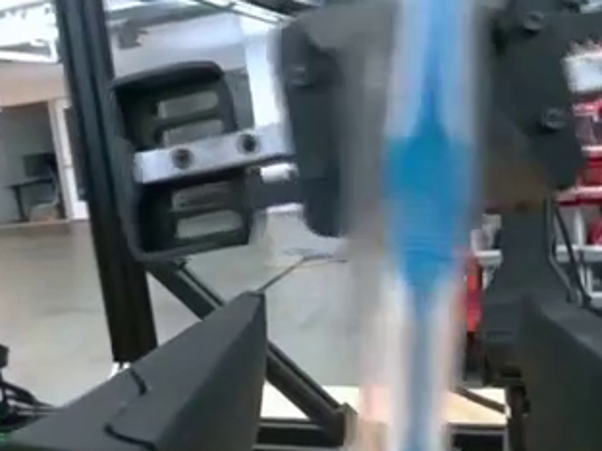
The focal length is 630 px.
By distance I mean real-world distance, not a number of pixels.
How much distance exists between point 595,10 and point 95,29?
0.467 meters

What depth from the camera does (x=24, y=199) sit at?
519.2 centimetres

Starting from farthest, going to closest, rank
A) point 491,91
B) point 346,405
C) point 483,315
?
point 346,405, point 483,315, point 491,91

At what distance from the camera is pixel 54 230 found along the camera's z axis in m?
5.363

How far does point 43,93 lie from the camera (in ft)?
17.111

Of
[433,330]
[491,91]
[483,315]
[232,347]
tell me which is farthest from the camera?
[483,315]

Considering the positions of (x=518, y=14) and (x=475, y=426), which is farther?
(x=475, y=426)

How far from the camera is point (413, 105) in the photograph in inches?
4.08

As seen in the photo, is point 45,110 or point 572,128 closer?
point 572,128

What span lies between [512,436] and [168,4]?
4977mm

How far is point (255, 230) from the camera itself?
193 mm

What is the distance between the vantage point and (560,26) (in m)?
0.161

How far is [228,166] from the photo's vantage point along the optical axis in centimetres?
18.3

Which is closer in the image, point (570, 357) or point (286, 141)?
point (570, 357)

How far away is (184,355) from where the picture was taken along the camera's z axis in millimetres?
79

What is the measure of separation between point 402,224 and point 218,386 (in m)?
0.046

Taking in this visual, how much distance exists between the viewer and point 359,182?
0.154 metres

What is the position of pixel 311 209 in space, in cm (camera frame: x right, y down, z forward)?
(0.3, -0.4, 16.4)

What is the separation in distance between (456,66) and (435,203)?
0.077ft

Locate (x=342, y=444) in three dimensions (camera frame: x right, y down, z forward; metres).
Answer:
(0.037, 0.188, 0.538)

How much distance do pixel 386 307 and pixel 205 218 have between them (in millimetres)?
95

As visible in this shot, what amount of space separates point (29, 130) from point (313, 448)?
5.192 meters

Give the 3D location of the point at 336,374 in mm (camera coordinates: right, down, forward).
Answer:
(159, 646, 2709)
